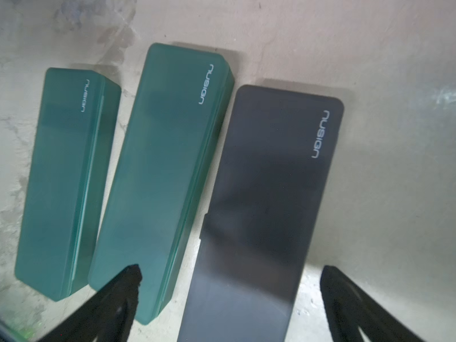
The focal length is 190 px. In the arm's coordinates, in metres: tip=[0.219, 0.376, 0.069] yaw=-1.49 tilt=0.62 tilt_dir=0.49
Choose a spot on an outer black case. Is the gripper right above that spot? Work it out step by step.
Outer black case: pixel (257, 230)
Spot straight below the gripper: (245, 256)
Offset right in the image ≈ 0.008 m
Offset up in the image ≈ 0.016 m
Image right, in the arm's axes = (cos(yaw), sin(yaw)) = (cos(-1.49), sin(-1.49)) = (0.081, -0.997)
Image up, in the arm's axes = (-sin(yaw), cos(yaw)) = (0.997, 0.081)
Move = offset right × image right + offset up × image up = 0.008 × (0.081, -0.997) + 0.016 × (0.997, 0.081) = (0.017, -0.007) m
New position = tip + move = (0.219, 0.376) + (0.017, -0.007) = (0.236, 0.369) m
Distance to move = √(0.017² + (-0.007)²) = 0.018 m
Lined up (within 0.02 m)? 0.018 < 0.02, so yes
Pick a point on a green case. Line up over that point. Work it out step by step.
Green case: pixel (80, 97)
Spot straight below the gripper: (245, 256)
Offset right in the image ≈ -0.150 m
Offset up in the image ≈ 0.118 m
Image right, in the arm's axes = (cos(yaw), sin(yaw)) = (cos(-1.49), sin(-1.49)) = (0.081, -0.997)
Image up, in the arm's axes = (-sin(yaw), cos(yaw)) = (0.997, 0.081)
Move = offset right × image right + offset up × image up = -0.150 × (0.081, -0.997) + 0.118 × (0.997, 0.081) = (0.105, 0.159) m
New position = tip + move = (0.219, 0.376) + (0.105, 0.159) = (0.324, 0.535) m
Distance to move = √(0.105² + 0.159²) = 0.191 m
Already lined up (within 0.02 m)? 0.191 ≥ 0.02, so no
